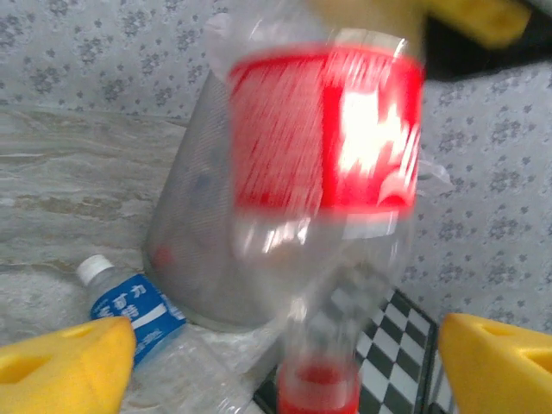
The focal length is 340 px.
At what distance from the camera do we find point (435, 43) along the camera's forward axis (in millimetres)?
145

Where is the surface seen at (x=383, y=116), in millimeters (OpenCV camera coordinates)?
(29, -25, 95)

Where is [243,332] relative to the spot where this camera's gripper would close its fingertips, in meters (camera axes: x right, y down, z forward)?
(-0.047, 0.120, 0.326)

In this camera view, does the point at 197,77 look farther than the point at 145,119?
Yes

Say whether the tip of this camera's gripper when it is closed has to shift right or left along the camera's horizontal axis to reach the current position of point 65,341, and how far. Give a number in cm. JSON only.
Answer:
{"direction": "left", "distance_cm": 5.0}

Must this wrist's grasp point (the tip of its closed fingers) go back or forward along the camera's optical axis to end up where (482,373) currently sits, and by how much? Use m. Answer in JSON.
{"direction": "back", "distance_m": 0.019}

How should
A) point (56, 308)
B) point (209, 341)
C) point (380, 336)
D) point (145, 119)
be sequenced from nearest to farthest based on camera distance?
1. point (56, 308)
2. point (209, 341)
3. point (380, 336)
4. point (145, 119)

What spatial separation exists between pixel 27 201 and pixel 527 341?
1.579 feet

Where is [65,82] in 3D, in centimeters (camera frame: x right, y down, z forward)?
(-36.4, -21.3, 56.8)

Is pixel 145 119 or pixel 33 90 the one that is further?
pixel 145 119

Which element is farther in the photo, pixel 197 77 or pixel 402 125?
pixel 197 77

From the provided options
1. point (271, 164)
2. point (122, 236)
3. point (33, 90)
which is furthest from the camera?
point (33, 90)

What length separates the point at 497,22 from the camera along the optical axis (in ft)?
0.354

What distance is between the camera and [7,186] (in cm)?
39.7

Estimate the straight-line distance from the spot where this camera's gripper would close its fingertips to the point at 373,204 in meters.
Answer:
0.044

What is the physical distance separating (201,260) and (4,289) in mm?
182

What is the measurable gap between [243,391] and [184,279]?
136mm

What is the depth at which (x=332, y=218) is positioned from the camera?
93mm

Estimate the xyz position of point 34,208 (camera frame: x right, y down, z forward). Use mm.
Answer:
(-290, 1, 395)

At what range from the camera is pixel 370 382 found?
412 millimetres

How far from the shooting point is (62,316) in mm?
323

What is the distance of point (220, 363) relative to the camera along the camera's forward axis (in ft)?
1.221

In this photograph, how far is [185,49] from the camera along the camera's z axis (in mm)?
690

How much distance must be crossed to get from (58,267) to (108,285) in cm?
9.0

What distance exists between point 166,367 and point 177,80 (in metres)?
0.597

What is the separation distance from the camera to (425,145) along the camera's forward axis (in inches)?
26.07

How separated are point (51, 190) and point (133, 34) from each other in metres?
0.330
